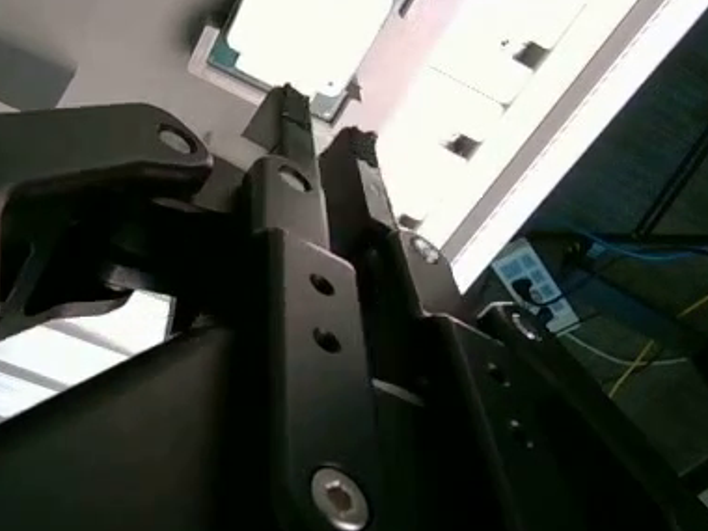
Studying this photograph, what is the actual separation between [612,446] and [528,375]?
0.050 ft

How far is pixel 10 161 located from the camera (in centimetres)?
9.0

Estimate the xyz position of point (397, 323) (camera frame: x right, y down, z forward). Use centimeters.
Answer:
(0.7, 0.9, 12.2)

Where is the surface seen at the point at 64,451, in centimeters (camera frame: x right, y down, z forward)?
(-2.7, 1.8, 6.6)

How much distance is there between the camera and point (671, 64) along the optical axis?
44.61 inches

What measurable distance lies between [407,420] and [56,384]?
0.294m

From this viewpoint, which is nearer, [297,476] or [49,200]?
[297,476]

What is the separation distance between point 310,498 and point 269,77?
7.66 inches

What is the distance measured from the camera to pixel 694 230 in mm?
1304

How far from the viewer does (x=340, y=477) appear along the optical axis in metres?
0.073

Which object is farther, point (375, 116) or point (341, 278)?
point (375, 116)

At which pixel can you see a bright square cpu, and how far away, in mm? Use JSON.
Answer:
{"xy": [308, 12], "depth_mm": 230}

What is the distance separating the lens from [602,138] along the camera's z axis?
1.200 meters

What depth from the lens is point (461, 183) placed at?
0.297m

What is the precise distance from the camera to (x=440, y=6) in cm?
24.9

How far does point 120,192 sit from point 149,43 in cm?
15.8

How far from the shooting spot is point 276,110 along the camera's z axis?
16.0 cm

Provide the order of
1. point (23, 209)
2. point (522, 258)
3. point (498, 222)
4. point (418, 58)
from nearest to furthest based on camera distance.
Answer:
point (23, 209) < point (418, 58) < point (498, 222) < point (522, 258)
